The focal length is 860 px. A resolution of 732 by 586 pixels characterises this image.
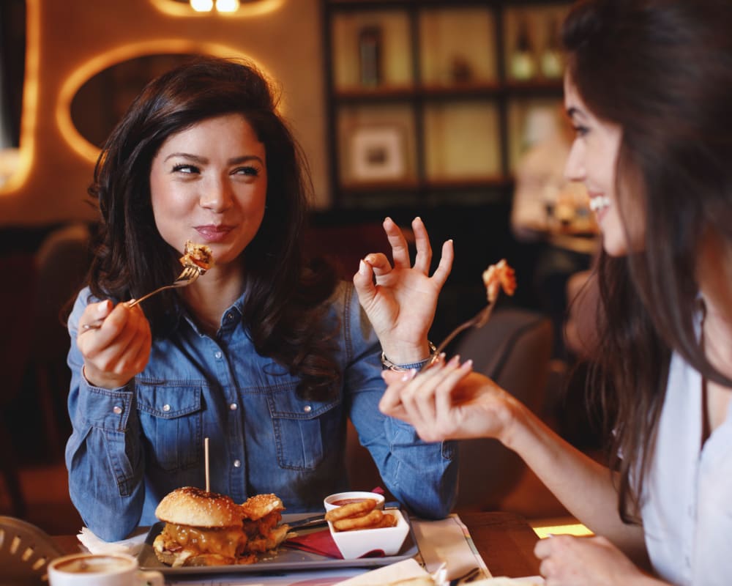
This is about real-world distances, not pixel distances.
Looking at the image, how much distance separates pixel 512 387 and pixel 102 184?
140 cm

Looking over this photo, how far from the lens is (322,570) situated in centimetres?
121

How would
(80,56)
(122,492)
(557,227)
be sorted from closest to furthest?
1. (122,492)
2. (557,227)
3. (80,56)

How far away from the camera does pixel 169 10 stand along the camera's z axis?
6.18m

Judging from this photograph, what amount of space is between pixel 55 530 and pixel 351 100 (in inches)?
154

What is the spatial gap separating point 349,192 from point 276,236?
180 inches

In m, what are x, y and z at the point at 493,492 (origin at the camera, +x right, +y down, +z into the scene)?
(0.40, 0.63, 2.71)

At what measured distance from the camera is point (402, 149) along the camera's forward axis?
6.37m

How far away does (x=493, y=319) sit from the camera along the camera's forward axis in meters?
2.76

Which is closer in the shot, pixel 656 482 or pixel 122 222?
pixel 656 482

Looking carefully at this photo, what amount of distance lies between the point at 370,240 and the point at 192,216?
1983 millimetres

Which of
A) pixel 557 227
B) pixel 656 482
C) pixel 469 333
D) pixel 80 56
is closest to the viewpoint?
pixel 656 482

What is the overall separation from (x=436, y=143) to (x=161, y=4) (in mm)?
2232

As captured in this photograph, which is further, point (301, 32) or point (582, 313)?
point (301, 32)

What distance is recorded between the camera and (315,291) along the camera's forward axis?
1.83m

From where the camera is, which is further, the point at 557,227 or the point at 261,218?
the point at 557,227

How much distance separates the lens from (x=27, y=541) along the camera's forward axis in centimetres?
101

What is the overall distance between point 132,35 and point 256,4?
91 cm

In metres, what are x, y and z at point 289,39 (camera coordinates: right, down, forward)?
(-0.56, -1.86, 6.29)

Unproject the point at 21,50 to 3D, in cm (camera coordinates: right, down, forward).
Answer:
(-240, -169, 599)

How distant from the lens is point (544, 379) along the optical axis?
8.87ft

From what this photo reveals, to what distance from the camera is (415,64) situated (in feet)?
20.6

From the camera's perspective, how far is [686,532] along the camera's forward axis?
1.12 meters
